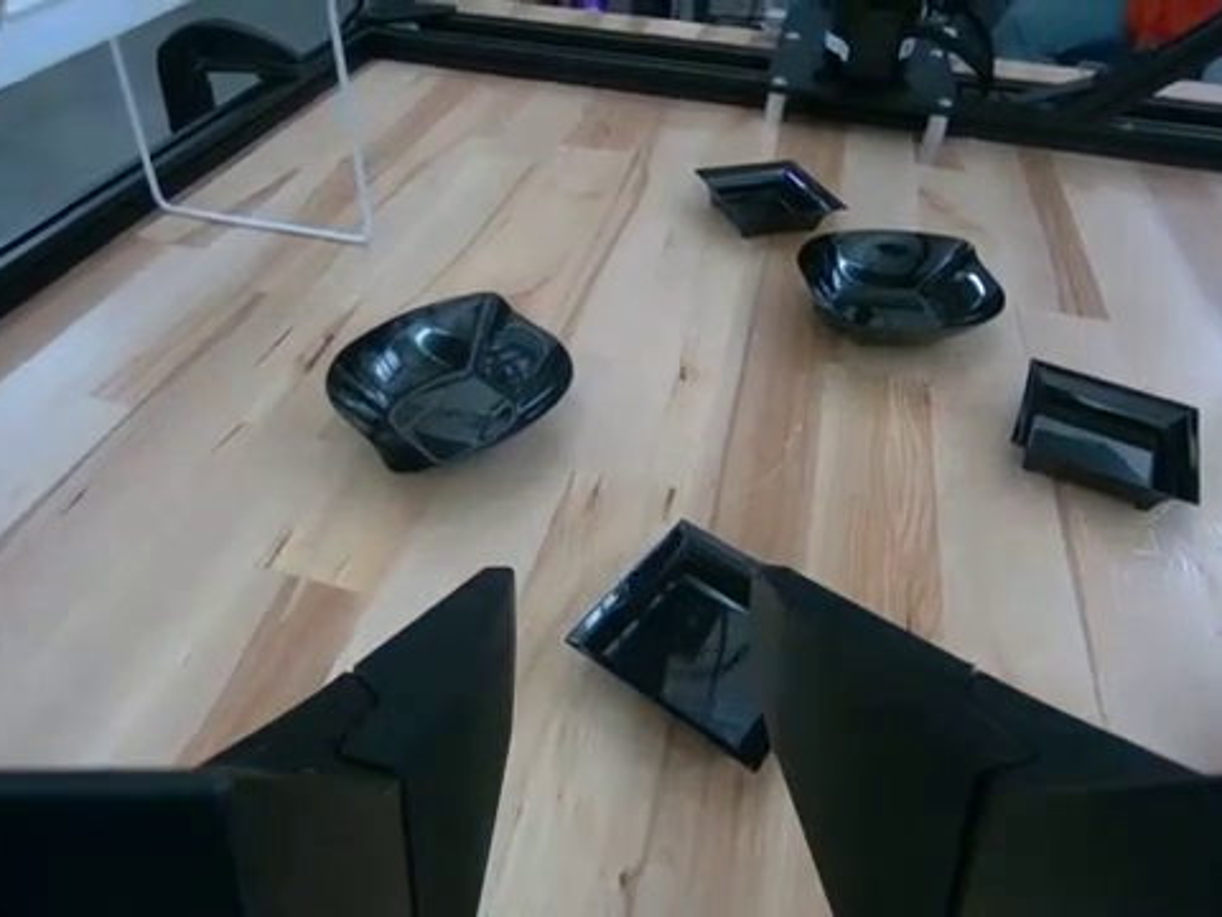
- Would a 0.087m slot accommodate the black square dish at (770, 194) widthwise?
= yes
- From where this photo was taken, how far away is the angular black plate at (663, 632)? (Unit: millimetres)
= 247
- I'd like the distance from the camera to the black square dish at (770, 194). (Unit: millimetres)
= 454
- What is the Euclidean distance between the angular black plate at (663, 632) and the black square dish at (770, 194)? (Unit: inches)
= 11.8
